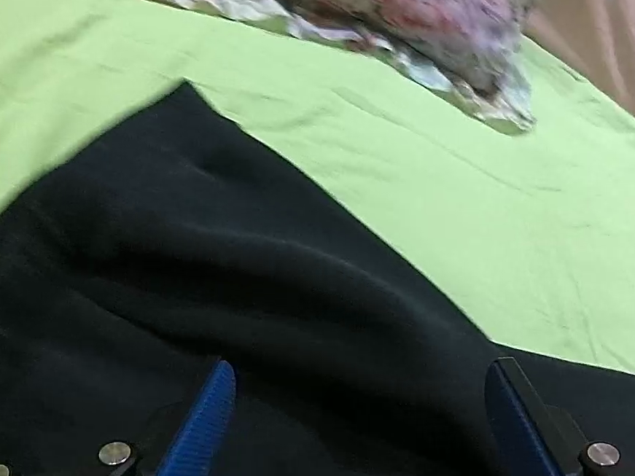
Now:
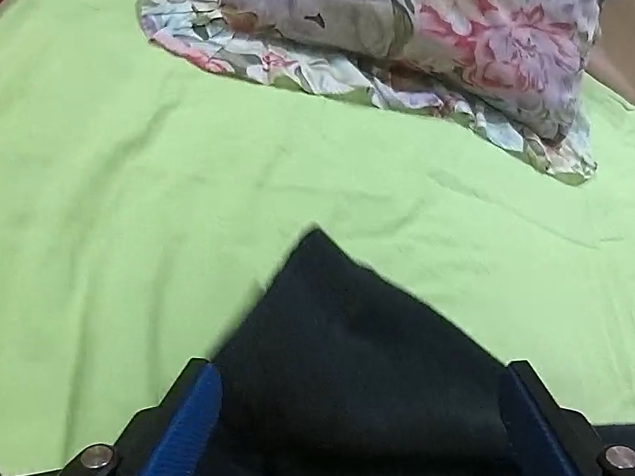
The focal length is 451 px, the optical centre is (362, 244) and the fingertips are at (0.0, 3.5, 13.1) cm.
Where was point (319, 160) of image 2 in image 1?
[224, 65]
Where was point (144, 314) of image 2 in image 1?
[35, 158]
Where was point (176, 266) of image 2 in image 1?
[73, 126]
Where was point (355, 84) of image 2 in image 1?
[272, 14]
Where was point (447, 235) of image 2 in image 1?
[347, 142]
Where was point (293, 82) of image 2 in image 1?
[214, 9]
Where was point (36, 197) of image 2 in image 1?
out of view
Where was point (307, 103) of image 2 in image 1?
[224, 25]
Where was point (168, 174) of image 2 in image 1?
[84, 62]
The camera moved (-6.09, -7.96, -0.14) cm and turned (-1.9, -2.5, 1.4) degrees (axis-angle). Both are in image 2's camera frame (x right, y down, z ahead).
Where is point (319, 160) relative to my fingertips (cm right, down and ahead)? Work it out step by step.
In image 1: (224, 65)
Lens distortion: too large to triangulate
Depth by eye ≈ 29.6 cm
Right of the camera = (x - centre x) · depth / focal length = (319 - 362) · 29.6 / 451 = -2.8 cm
Down from the camera = (y - centre y) · depth / focal length = (160 - 244) · 29.6 / 451 = -5.5 cm
Offset = (right, down, depth) - fingertips = (-2.8, -5.5, 29.6) - (0.0, 3.5, 13.1) = (-2.8, -9.0, 16.5) cm
Between the fingers? no
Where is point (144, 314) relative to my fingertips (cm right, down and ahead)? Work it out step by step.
In image 1: (35, 158)
Lens distortion: too large to triangulate
Depth by eye ≈ 19.1 cm
Right of the camera ≈ -10.1 cm
Down from the camera ≈ 3.3 cm
Offset = (right, down, depth) - fingertips = (-10.1, 3.3, 19.1) - (0.0, 3.5, 13.1) = (-10.1, -0.2, 6.0) cm
Between the fingers? no
